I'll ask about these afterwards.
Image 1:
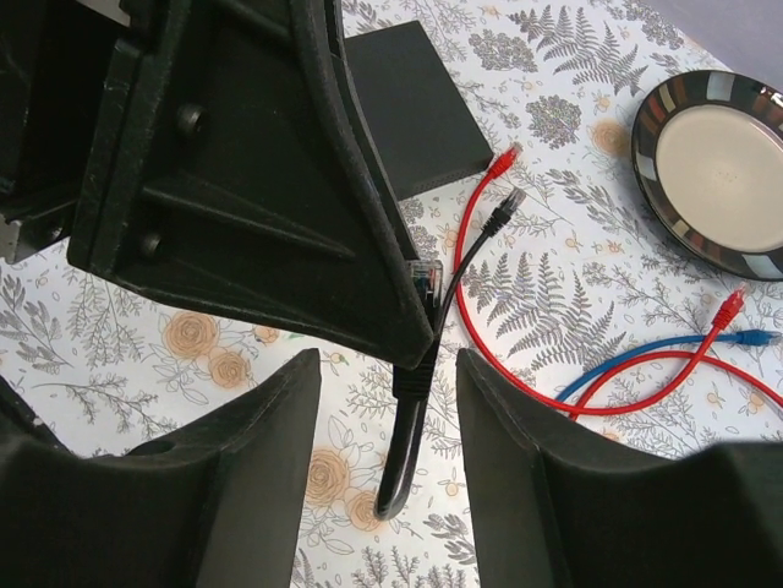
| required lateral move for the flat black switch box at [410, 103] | right |
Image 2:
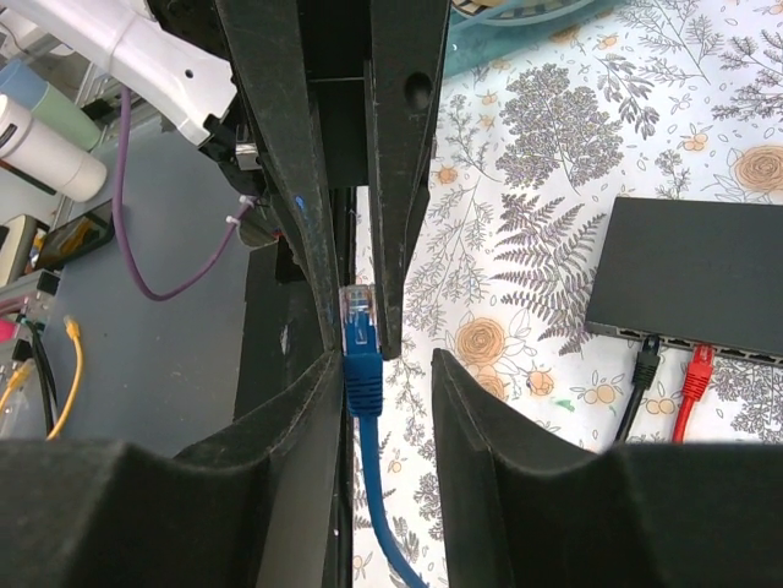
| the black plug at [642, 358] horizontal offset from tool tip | right 0.163 m |
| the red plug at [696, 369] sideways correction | right 0.188 m |
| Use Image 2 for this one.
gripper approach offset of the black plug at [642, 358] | 0.088 m |
